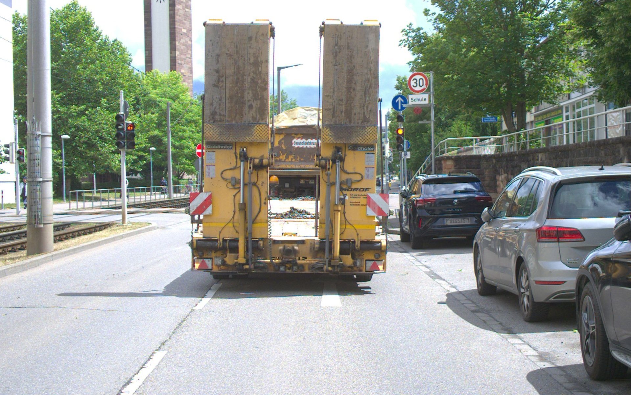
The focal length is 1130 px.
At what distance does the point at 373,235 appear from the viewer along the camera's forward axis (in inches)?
564

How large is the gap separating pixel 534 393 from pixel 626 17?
17642 mm

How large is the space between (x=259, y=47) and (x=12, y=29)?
2029 inches

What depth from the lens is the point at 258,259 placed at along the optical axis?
1432cm

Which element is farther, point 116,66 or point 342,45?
point 116,66

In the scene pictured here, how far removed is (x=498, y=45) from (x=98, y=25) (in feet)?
152

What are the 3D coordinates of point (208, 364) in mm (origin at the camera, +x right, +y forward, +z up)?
(-859, 9241, -1391)

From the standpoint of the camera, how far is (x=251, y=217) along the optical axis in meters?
14.2

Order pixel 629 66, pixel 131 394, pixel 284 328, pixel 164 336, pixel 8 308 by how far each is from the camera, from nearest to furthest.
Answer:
pixel 131 394 < pixel 164 336 < pixel 284 328 < pixel 8 308 < pixel 629 66

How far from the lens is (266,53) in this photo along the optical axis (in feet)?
46.8

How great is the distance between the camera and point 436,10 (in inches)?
1340

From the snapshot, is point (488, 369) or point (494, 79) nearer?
point (488, 369)

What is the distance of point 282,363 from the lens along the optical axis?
937 cm

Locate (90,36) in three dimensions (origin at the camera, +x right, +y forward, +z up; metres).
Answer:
(-14.56, 73.60, 10.20)

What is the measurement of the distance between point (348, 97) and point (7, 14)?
51.7 metres

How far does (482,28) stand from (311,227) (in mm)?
20471

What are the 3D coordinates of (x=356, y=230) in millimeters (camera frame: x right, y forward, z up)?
(552, 14299, -469)

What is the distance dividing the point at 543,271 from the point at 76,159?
6529cm

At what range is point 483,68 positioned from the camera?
3316cm

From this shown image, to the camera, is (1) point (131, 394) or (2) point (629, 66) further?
(2) point (629, 66)

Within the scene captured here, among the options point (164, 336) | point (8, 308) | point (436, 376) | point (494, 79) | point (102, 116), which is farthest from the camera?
point (102, 116)

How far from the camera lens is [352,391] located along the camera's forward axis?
8.18 m

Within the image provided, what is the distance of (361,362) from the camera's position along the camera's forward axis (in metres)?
9.49
